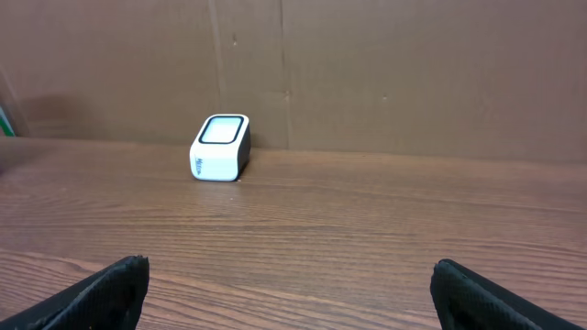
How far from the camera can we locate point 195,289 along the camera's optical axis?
1.039 feet

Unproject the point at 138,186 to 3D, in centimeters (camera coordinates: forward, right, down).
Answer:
(52.9, -27.3, 4.0)

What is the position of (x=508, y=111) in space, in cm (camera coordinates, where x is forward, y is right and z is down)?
(52.0, 38.4, -9.3)

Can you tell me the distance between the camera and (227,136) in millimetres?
537

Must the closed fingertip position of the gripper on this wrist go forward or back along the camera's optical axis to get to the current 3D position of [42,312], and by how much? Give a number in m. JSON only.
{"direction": "back", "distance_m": 0.035}

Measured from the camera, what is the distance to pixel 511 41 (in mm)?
477

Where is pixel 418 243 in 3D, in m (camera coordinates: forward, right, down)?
(0.364, 0.157, 0.098)

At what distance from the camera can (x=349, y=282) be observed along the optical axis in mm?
314

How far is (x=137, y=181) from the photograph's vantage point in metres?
0.55

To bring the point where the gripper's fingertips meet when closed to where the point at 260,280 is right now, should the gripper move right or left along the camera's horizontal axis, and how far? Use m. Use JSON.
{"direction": "left", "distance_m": 0.032}

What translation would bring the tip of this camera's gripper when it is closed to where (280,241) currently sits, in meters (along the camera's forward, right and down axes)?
(0.285, -0.013, 0.064)

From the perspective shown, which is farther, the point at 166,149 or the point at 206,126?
the point at 166,149

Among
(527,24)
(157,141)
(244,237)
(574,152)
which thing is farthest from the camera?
(157,141)

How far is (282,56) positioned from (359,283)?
0.43m

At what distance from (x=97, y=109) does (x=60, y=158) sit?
0.15m

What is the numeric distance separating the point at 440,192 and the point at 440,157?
142 millimetres

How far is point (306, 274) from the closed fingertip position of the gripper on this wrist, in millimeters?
249

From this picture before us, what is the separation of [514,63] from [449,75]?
0.317 ft

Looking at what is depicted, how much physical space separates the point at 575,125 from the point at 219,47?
65.9cm

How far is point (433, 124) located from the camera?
0.56m

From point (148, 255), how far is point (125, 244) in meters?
0.05

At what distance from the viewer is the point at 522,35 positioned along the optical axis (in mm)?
470

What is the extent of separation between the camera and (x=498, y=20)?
1.541ft

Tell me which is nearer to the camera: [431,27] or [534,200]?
[534,200]

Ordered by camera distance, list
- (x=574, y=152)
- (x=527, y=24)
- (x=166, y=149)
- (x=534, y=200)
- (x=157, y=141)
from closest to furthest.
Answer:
(x=534, y=200) → (x=527, y=24) → (x=574, y=152) → (x=166, y=149) → (x=157, y=141)

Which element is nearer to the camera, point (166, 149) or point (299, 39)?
point (299, 39)

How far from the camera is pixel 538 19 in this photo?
1.501 feet
